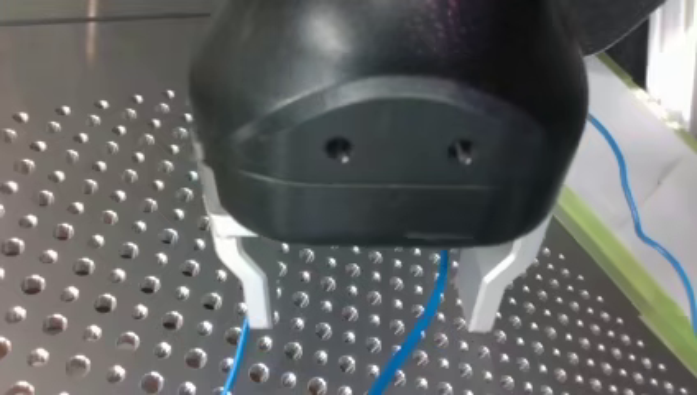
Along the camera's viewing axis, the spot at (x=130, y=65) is 28.6 cm out.
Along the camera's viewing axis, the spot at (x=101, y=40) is 28.4 cm out.
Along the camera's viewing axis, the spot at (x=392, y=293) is 30.2 cm out.
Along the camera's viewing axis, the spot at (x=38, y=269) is 22.3 cm out.
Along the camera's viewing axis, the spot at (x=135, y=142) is 27.0 cm out.
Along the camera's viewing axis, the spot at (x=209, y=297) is 25.0 cm out.
